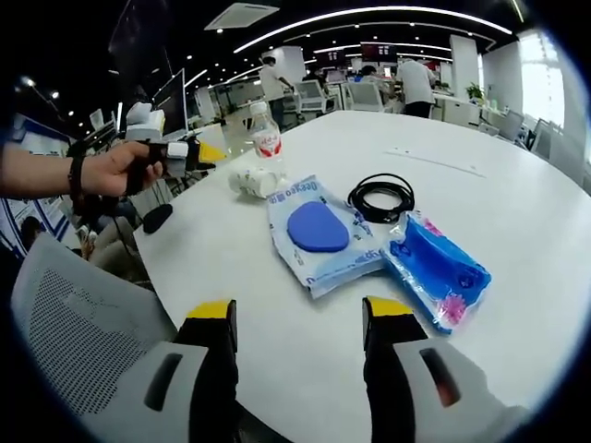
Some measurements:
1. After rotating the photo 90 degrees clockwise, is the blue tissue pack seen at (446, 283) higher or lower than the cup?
Lower.
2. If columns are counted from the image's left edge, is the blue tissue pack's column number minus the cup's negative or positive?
Positive.
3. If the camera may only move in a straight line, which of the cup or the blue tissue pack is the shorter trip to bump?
The blue tissue pack.
